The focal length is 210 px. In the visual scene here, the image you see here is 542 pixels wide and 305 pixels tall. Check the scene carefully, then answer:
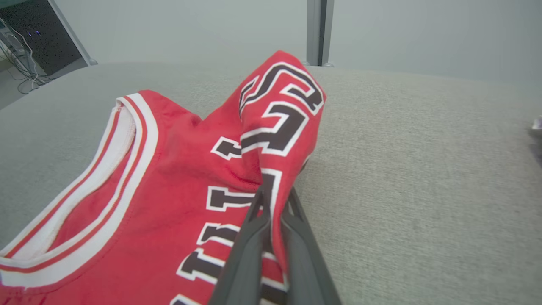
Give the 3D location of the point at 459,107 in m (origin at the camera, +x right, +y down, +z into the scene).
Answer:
(0.214, -0.070, 0.228)

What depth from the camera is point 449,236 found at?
0.134 metres

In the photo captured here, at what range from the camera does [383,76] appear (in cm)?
30.1

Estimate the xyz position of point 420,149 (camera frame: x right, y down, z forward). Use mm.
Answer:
(135, -18, 185)

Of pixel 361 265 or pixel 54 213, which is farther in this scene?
pixel 54 213

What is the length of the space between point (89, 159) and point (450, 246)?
32.6 cm

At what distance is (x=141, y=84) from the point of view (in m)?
0.342

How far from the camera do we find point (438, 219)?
0.464 ft

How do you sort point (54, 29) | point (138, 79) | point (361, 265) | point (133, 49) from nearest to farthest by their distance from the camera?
point (361, 265)
point (138, 79)
point (133, 49)
point (54, 29)

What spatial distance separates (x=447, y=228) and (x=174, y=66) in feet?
1.530

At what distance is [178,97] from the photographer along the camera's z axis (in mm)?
289

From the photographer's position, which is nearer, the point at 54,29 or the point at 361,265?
the point at 361,265

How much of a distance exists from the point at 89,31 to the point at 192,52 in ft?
1.569

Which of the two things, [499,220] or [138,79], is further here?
[138,79]

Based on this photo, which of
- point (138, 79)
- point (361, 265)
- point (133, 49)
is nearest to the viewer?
point (361, 265)

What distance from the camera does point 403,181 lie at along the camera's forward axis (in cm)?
16.3

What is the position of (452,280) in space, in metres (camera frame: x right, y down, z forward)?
(0.108, 0.066, 0.118)

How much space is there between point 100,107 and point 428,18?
697 mm

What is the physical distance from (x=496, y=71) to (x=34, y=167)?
912mm

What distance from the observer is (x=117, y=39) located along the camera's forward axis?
0.808 metres

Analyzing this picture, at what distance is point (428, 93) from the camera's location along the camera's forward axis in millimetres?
256

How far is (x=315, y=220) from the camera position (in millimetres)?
149

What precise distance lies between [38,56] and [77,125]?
2.156 meters
